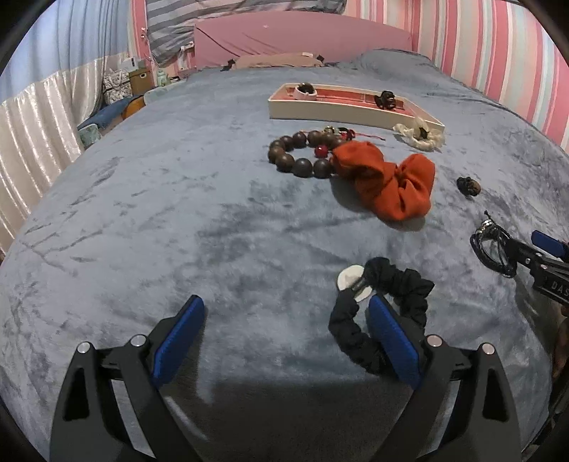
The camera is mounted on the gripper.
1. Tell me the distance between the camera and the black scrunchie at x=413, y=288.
10.9 centimeters.
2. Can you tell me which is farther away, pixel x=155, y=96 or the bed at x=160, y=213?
Pixel x=155, y=96.
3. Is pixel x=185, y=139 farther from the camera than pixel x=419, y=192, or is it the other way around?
Pixel x=185, y=139.
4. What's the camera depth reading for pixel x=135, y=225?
16.9 centimeters.
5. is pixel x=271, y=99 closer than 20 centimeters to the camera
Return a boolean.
False
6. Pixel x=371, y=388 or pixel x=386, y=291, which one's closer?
Pixel x=371, y=388.
